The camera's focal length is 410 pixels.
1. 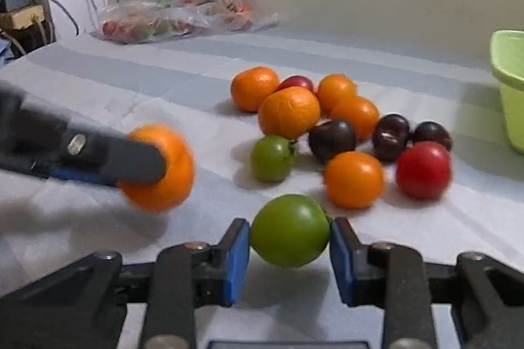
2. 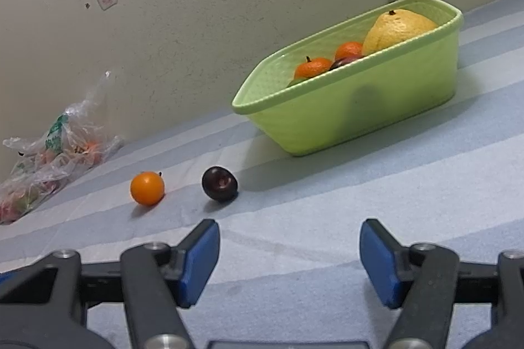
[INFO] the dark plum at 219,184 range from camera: 28 cm
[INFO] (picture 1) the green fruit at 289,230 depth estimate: 13 cm
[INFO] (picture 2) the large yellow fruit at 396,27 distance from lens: 26 cm
